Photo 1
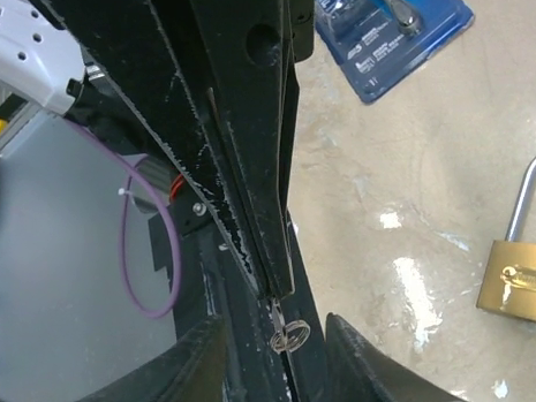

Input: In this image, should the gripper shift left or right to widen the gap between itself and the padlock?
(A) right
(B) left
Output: (B)
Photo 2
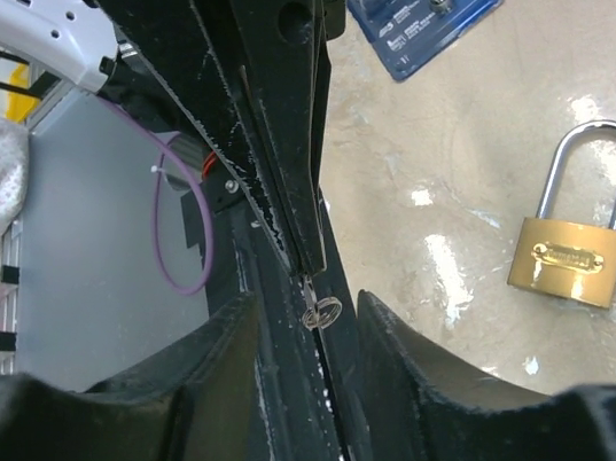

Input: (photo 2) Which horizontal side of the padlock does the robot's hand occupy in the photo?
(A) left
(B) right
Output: (A)
